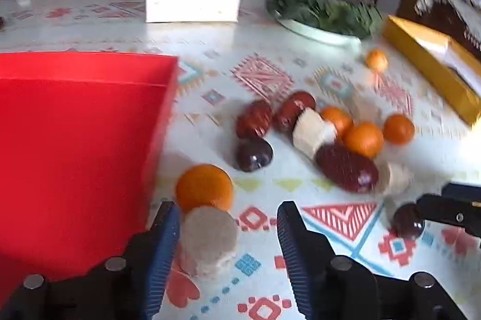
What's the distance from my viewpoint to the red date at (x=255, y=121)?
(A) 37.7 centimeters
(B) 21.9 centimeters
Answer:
(B)
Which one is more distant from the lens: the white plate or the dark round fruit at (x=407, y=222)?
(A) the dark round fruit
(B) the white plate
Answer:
(B)
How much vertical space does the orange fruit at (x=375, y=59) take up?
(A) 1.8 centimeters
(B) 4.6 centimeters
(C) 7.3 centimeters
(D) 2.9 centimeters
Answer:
(D)
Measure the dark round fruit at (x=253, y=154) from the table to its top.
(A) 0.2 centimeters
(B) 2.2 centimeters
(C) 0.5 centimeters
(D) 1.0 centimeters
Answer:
(B)
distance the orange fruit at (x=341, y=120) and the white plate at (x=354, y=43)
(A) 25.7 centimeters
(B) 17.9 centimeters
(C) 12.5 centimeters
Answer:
(A)
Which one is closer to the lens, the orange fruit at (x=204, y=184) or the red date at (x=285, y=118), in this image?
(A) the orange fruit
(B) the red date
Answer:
(A)
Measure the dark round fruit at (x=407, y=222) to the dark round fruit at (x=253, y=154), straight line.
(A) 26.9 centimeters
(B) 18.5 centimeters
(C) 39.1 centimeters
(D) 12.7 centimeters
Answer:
(D)
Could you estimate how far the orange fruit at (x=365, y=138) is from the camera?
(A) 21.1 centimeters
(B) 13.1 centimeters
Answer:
(A)
